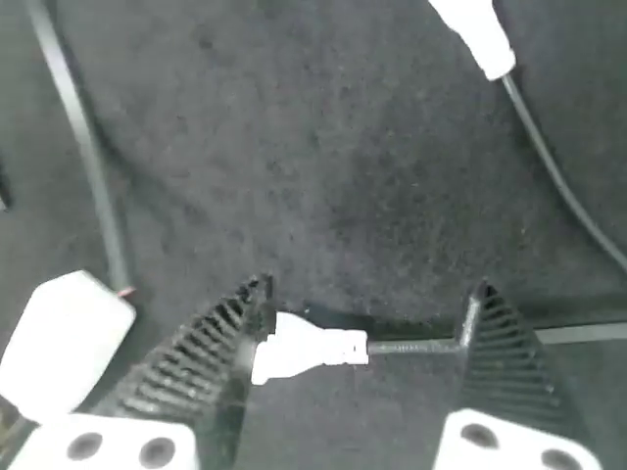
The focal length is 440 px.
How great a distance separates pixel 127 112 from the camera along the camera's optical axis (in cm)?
15.8

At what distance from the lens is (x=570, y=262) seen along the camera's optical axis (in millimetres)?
136

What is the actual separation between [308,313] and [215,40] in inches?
3.86

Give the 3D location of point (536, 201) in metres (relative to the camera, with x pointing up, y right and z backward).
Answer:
(0.008, 0.068, -0.134)

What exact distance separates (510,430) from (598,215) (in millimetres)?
85

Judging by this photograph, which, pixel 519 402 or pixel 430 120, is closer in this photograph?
pixel 519 402

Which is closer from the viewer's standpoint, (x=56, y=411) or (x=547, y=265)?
(x=547, y=265)

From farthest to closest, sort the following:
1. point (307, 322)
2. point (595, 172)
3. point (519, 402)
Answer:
1. point (307, 322)
2. point (595, 172)
3. point (519, 402)

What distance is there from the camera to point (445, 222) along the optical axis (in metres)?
0.142

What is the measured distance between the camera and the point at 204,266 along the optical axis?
165 millimetres

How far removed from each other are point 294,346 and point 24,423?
0.463 ft

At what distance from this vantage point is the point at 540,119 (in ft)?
0.424

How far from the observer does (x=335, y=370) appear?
6.39 inches

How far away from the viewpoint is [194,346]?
97 mm

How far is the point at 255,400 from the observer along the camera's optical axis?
0.173 metres

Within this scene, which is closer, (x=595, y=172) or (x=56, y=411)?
(x=595, y=172)

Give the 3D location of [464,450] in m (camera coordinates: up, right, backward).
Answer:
(-0.036, 0.025, -0.071)

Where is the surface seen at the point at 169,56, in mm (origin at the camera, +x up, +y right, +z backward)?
(57, -47, -151)

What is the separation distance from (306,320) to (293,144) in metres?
0.063

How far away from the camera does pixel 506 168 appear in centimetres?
13.4

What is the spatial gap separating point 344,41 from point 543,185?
0.242 feet

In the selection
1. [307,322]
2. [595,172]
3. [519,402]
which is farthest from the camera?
[307,322]

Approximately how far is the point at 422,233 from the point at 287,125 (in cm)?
5.6
